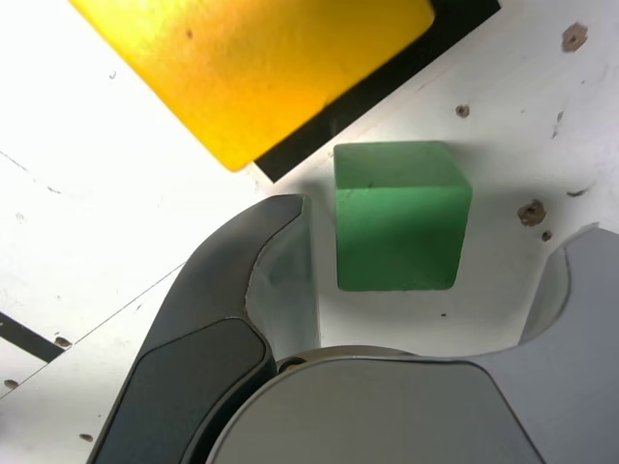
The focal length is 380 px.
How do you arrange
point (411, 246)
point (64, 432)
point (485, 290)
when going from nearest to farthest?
point (411, 246) < point (485, 290) < point (64, 432)

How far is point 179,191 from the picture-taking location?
0.16 meters

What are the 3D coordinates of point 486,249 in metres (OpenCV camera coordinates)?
(0.080, 0.008, 0.167)

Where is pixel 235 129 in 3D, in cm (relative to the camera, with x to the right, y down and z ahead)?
(-1.1, -1.7, 6.1)

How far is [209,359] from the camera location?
0.07 m

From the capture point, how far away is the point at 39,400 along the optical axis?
0.25 meters

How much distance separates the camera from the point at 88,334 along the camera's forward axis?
21.1 centimetres

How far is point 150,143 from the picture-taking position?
148 millimetres

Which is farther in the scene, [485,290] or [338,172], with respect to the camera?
[485,290]

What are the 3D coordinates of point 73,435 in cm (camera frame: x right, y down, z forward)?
(-16.9, 14.7, 27.1)

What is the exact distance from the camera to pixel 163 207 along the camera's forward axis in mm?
163

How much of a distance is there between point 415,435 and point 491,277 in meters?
0.14

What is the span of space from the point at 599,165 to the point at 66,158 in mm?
211

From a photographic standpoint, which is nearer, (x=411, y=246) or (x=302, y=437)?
(x=302, y=437)

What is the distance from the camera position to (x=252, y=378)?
0.07 meters

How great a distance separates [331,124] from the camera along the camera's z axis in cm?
14.0

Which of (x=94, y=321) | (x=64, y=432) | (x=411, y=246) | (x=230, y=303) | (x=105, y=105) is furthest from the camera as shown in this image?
(x=64, y=432)

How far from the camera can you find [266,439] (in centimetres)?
5.2

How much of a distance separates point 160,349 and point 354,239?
63 mm

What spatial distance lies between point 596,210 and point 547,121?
48mm

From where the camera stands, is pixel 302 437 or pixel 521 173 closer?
pixel 302 437

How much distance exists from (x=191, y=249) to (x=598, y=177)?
0.17 meters

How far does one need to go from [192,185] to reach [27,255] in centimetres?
9.7
